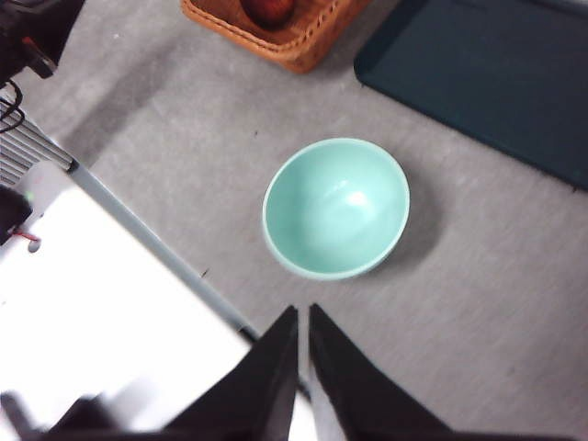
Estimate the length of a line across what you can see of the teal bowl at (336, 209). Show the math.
Actual size: about 12.3 cm
Edges: (262, 209), (409, 209)
Size in pixels = 409 - 262 = 147 px
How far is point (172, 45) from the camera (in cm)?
54.0
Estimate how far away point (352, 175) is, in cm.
38.0
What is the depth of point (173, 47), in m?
0.538
